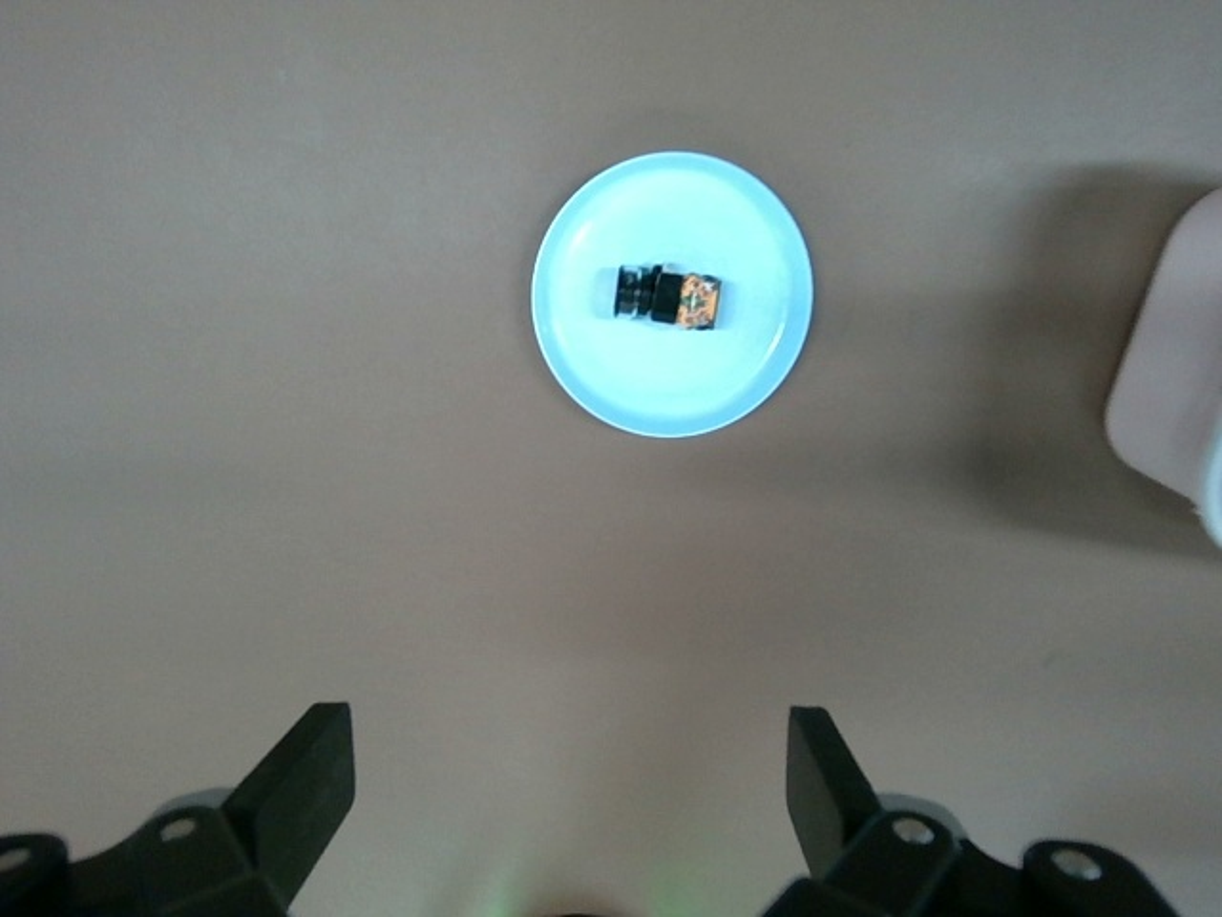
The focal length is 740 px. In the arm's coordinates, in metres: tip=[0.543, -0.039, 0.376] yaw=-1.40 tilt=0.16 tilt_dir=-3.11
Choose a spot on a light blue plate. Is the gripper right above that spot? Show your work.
Light blue plate: pixel (684, 211)
Where the gripper would land: (612, 427)
Gap right in the picture ≈ 0.050 m
Gap up in the picture ≈ 0.143 m
Picture right, in the arm's axes = (cos(yaw), sin(yaw)) = (cos(-1.40), sin(-1.40)) = (0.170, -0.985)
Picture up, in the arm's axes = (-sin(yaw), cos(yaw)) = (0.985, 0.170)
Move = gap right * picture right + gap up * picture up = 0.050 * (0.170, -0.985) + 0.143 * (0.985, 0.170) = (0.149, -0.025) m
Target = tip + move = (0.543, -0.039) + (0.149, -0.025) = (0.692, -0.064) m
Distance to move = sqrt(0.149^2 + (-0.025)^2) = 0.151 m
Lined up (within 0.02 m)? 0.151 >= 0.02, so no
